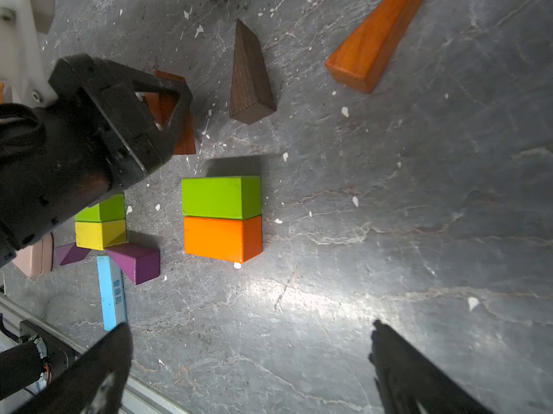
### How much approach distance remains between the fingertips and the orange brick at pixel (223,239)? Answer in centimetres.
~9.0 cm

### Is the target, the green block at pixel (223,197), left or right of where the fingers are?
left

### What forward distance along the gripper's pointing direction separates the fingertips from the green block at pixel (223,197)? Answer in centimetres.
~10.2 cm

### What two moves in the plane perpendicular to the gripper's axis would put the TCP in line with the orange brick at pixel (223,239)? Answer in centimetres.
left 2.6 cm / down 2.5 cm

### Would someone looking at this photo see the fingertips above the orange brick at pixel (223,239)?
no

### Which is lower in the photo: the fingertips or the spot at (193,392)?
the spot at (193,392)

